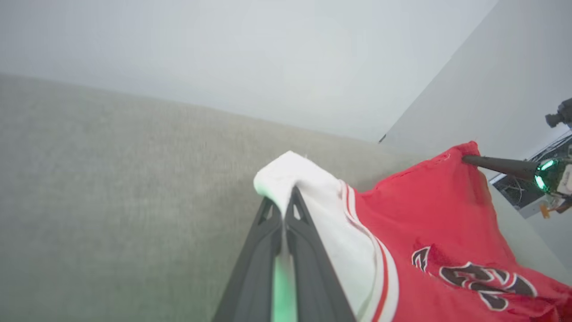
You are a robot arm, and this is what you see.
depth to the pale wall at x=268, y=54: 470 mm
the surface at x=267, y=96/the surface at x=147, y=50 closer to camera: the surface at x=147, y=50
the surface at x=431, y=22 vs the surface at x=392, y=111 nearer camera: the surface at x=431, y=22
